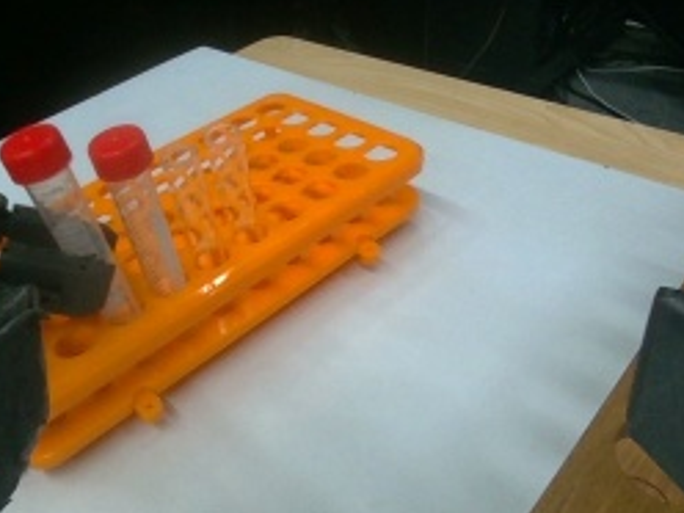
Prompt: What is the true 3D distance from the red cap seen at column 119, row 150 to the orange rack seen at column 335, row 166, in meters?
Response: Around 0.137 meters, point to point.

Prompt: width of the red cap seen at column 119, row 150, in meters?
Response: 0.019 meters wide.

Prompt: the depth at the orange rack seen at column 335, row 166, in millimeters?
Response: 310 millimeters from the camera.

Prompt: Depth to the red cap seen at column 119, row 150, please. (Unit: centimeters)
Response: Looks like 20.3 centimeters.

